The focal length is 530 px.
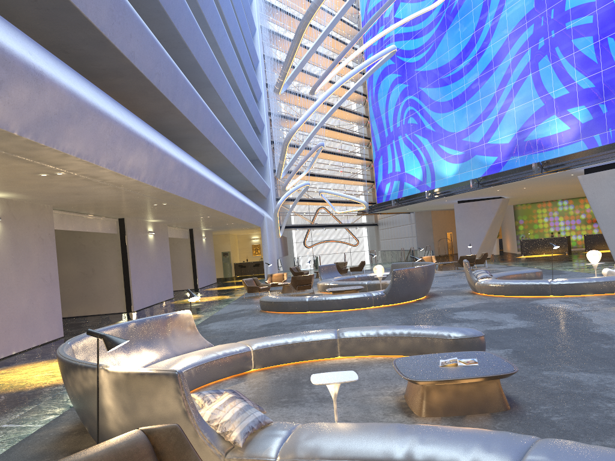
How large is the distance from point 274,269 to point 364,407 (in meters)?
33.6

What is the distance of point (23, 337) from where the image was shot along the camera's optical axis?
12020 mm

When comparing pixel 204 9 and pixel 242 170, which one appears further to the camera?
pixel 242 170

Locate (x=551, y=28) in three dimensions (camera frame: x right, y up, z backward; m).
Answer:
(11.30, 10.23, -24.71)

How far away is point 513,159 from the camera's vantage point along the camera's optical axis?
2800 centimetres

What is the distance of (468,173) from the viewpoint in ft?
105

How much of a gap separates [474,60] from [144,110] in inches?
818

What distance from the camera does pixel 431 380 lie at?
201 inches

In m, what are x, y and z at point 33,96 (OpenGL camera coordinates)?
(-3.38, 1.87, -6.57)

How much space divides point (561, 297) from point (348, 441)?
11.3 m

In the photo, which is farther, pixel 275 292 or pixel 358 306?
pixel 275 292

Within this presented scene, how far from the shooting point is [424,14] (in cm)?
3519

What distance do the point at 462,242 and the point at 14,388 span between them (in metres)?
32.1

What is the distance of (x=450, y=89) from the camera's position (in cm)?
3309

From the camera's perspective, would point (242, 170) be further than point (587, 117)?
Yes

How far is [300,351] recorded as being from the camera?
26.6 ft

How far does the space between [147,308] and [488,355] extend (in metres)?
16.7

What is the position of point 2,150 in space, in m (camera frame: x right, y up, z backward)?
(-4.19, 1.34, -7.29)

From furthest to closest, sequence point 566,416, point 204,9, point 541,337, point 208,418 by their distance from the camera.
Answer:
point 204,9 > point 541,337 > point 566,416 > point 208,418

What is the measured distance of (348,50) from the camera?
80.5 feet

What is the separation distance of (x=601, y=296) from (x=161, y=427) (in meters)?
12.3

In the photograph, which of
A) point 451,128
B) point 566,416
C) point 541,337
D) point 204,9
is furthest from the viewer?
point 451,128

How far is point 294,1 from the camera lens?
178 feet
